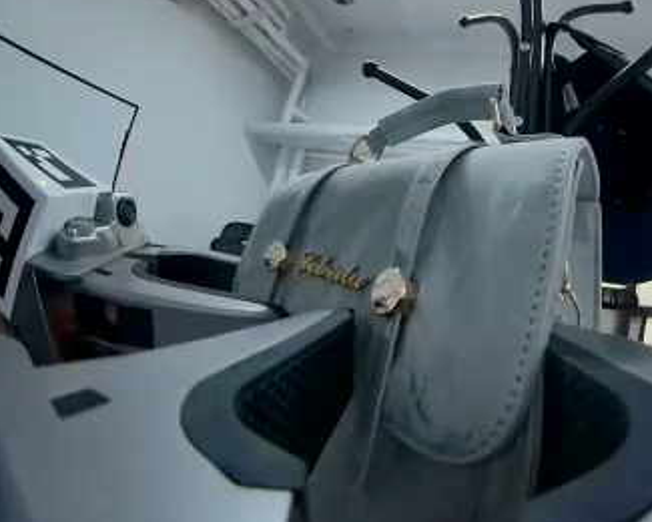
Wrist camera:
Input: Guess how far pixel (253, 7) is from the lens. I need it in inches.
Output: 76.7
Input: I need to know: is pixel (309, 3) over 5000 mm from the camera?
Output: no
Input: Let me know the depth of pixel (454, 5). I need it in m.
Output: 1.726
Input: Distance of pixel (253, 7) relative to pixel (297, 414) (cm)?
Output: 277.9
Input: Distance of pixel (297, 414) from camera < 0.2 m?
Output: yes
